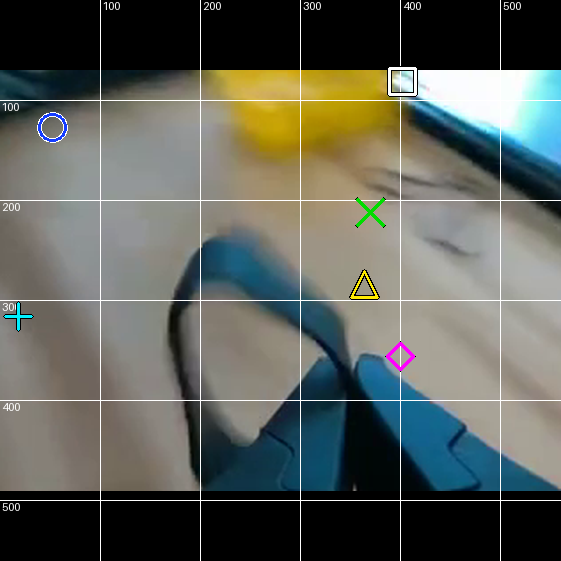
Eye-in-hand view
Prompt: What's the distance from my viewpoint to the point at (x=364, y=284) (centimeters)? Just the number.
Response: 37.2

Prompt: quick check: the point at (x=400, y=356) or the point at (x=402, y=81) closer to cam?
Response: point at (x=400, y=356)

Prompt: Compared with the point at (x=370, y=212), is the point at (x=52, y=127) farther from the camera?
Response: Yes

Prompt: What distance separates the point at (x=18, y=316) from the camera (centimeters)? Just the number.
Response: 36.3

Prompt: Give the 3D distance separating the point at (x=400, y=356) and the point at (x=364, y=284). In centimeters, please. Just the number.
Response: 6.2

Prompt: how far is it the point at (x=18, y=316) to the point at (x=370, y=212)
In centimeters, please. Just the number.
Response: 25.0

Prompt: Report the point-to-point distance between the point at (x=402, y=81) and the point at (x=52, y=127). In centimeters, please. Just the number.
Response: 32.9

